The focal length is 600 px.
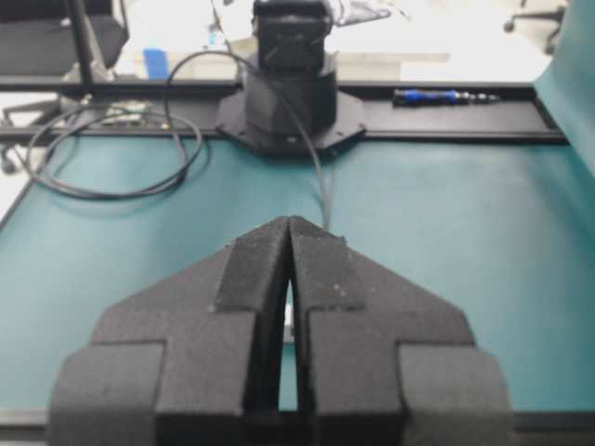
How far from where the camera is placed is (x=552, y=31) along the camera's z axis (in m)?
4.026

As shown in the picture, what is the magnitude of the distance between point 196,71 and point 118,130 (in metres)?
0.790

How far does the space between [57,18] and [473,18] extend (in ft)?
10.364

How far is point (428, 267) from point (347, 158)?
0.873 feet

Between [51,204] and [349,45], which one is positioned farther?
[349,45]

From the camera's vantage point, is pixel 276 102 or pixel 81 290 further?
pixel 276 102

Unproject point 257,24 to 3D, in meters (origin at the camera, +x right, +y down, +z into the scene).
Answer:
(-0.044, -0.246, 0.721)

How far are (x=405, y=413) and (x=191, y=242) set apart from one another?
61.3cm

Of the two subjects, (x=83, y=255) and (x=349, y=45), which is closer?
(x=83, y=255)

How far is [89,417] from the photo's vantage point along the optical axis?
0.068 metres

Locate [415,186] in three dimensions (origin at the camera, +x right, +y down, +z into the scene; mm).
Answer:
(158, -59, 791)

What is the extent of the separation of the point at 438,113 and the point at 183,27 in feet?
3.880

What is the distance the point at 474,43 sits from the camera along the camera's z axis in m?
3.751

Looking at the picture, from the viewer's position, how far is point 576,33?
0.803m

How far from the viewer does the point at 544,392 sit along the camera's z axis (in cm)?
49.6

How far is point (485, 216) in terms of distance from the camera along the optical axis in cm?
73.3

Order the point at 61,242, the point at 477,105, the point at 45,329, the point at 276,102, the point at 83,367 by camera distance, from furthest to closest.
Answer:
the point at 477,105, the point at 276,102, the point at 61,242, the point at 45,329, the point at 83,367

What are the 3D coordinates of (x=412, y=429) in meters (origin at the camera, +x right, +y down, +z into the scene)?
(0.013, 0.022, 0.068)

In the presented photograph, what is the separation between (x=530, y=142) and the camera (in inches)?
35.90

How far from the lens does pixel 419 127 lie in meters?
0.945

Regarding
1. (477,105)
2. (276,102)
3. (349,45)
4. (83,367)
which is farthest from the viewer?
(349,45)

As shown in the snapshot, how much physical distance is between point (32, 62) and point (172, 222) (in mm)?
1252

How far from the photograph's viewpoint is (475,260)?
2.140 feet
